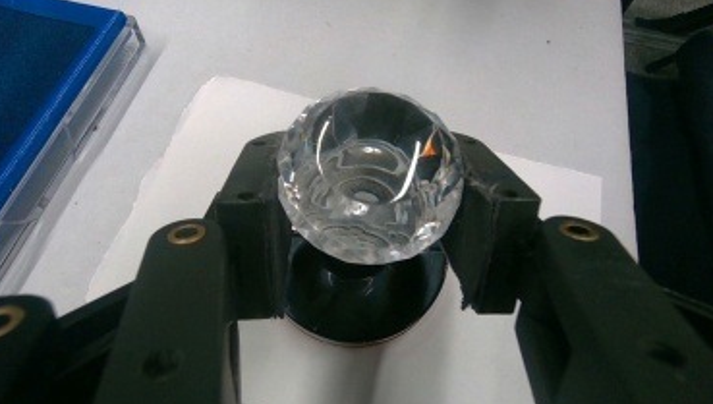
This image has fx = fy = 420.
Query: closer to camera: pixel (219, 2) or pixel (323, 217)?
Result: pixel (323, 217)
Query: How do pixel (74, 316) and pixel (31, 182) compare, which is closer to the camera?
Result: pixel (74, 316)
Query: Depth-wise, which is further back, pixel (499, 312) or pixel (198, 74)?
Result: pixel (198, 74)
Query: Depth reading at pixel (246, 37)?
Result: 16.8 centimetres
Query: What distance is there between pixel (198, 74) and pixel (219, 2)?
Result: 4.1 centimetres
